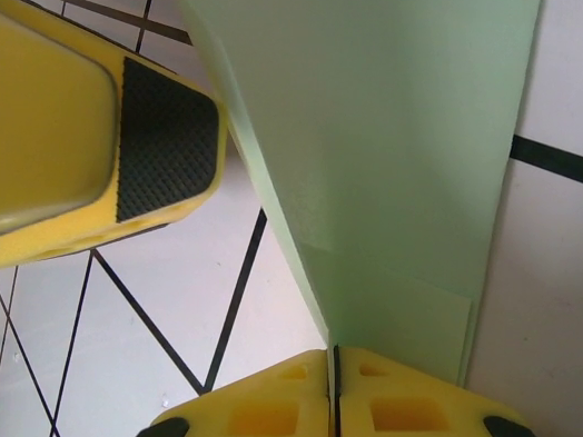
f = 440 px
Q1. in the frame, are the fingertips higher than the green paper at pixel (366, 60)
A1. no

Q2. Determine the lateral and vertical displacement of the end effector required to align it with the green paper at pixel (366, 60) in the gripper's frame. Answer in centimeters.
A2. right 0.7 cm; up 5.9 cm

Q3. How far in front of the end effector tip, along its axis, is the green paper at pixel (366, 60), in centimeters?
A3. 3.4 cm

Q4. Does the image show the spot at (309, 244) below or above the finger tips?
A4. above

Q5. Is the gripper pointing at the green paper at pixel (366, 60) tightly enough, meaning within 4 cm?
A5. no

